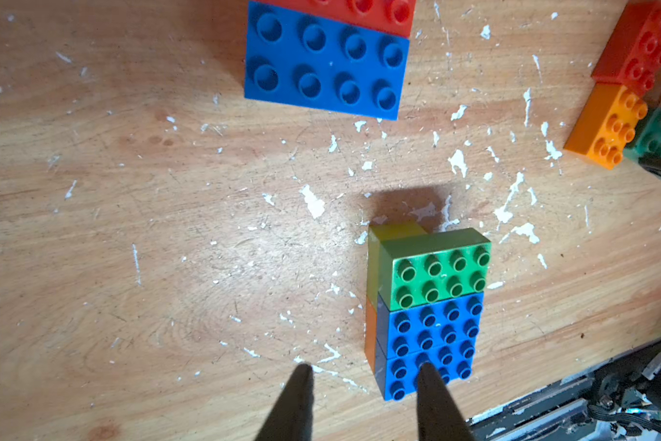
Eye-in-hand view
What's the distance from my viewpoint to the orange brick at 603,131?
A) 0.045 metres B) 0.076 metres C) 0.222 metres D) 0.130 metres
C)
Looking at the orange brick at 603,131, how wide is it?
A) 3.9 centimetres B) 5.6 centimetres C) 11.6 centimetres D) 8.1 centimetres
A)
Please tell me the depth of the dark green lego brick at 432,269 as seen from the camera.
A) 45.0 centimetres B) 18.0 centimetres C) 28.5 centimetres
B)
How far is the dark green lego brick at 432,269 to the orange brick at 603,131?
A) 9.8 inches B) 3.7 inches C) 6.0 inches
C)
